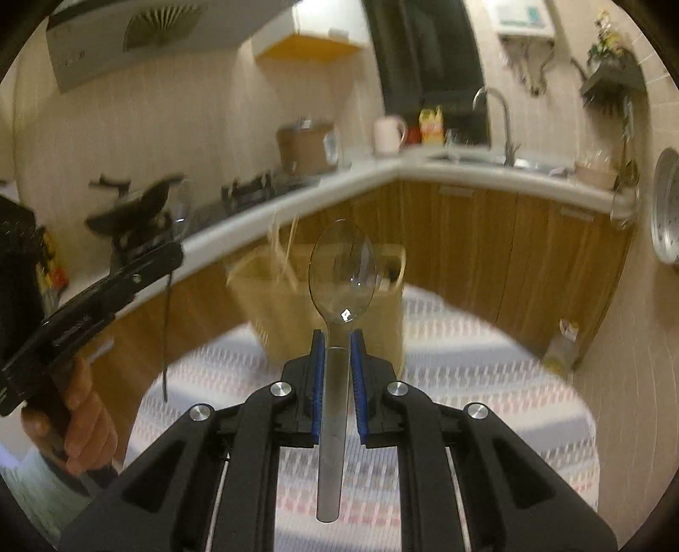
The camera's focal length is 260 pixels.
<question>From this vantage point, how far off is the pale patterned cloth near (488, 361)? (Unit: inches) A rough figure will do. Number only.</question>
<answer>11</answer>
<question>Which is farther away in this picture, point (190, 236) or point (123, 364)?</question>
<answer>point (190, 236)</answer>
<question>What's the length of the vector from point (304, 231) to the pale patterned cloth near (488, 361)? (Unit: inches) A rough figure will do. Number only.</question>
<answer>24</answer>
